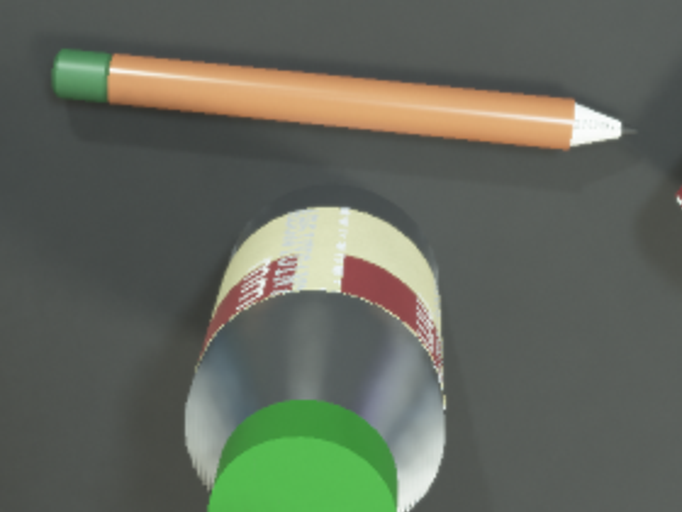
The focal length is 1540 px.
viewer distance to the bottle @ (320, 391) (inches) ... 10
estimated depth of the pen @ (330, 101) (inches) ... 12
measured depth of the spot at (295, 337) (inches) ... 10
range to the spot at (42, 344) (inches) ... 14
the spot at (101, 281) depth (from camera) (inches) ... 13
